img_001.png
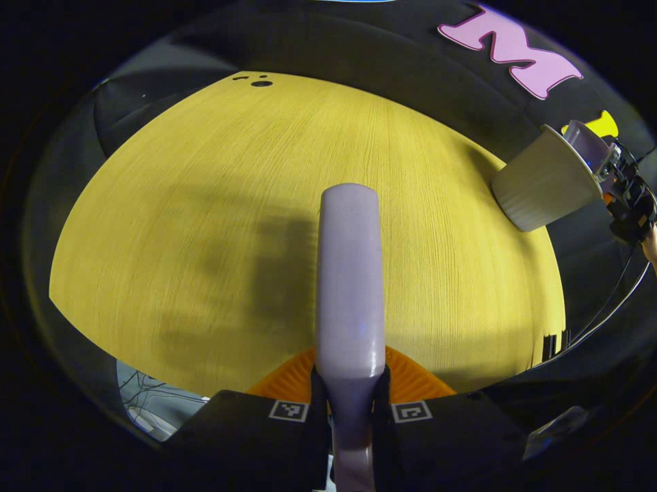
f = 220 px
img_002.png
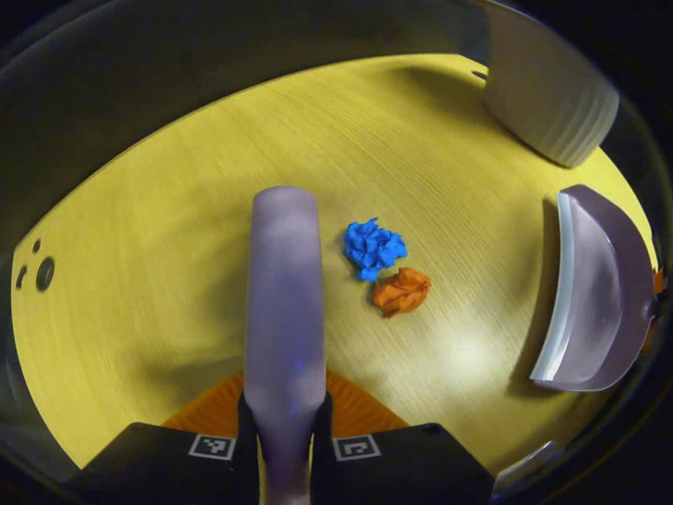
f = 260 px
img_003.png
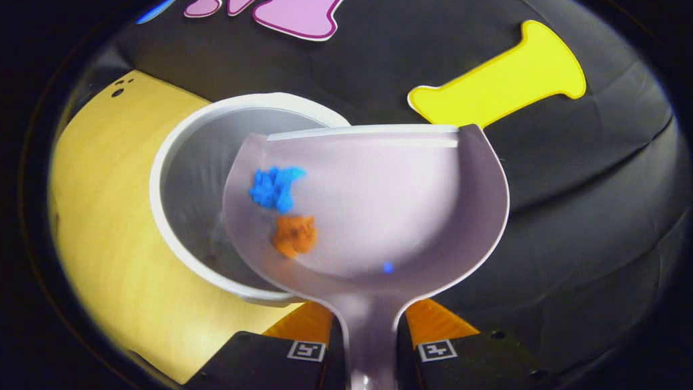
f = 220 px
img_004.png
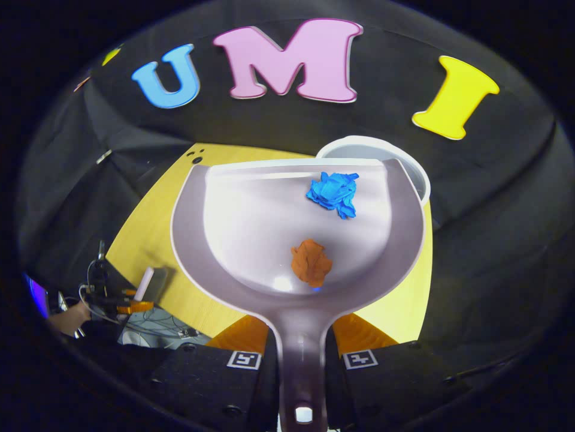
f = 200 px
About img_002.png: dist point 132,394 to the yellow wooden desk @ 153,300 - 9.4cm
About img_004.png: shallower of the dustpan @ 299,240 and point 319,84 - The dustpan @ 299,240
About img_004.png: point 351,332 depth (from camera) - 8.6cm
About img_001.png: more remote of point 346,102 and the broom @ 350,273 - Point 346,102
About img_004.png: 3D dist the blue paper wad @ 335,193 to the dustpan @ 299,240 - 5.4cm
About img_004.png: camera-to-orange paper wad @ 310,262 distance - 14.5cm
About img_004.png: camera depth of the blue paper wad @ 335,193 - 15.8cm
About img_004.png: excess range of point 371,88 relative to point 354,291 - 19.4cm
